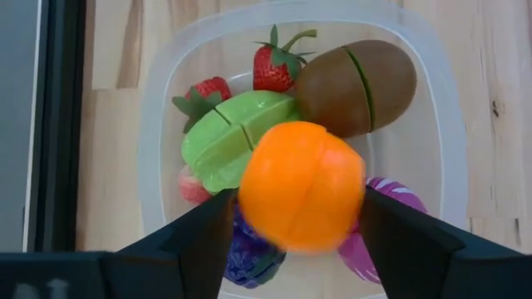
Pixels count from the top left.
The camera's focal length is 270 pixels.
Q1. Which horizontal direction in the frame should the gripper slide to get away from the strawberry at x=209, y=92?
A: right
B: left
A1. A

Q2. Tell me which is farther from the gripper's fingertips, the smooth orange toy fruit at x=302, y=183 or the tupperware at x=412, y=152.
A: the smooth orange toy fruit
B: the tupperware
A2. B

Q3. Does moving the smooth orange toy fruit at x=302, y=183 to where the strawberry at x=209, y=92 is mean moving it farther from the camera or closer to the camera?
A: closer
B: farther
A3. B

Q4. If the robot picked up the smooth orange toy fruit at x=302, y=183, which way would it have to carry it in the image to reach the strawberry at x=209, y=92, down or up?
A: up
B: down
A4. A

